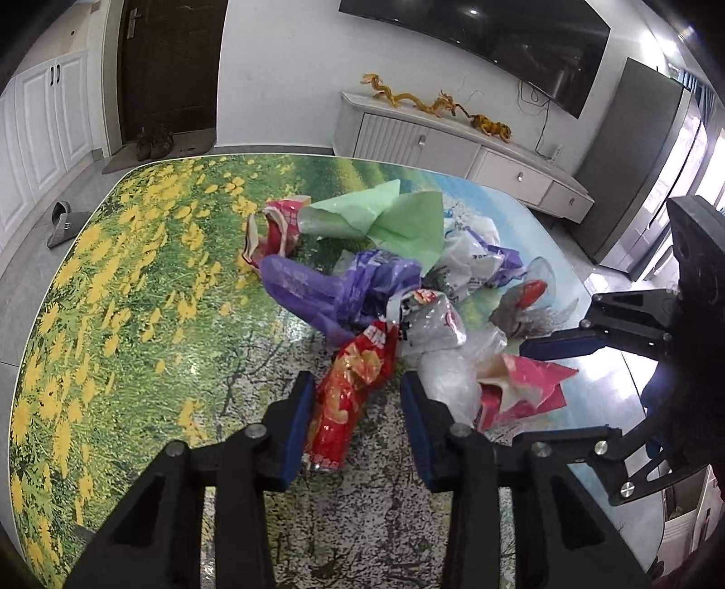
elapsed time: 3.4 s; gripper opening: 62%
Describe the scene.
Crumpled wrappers and plastic bags are piled on a table with a floral landscape print. Dark gripper jaws reach in from the bottom, and another gripper is at the right. Behind the table are a low cabinet, a wall-mounted TV and a dark door.

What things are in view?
There are crumpled wrappers and plastic bags, a printed table, black grippers, a low cabinet with golden ornaments, a TV, a door and some footwear.

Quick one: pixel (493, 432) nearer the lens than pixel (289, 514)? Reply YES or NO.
NO

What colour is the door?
The door is dark brown.

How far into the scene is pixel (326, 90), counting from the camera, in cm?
100.8 cm

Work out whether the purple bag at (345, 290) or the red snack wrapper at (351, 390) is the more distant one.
the purple bag

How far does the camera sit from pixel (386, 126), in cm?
94.7 cm

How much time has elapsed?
The elapsed time is 3.4 s.

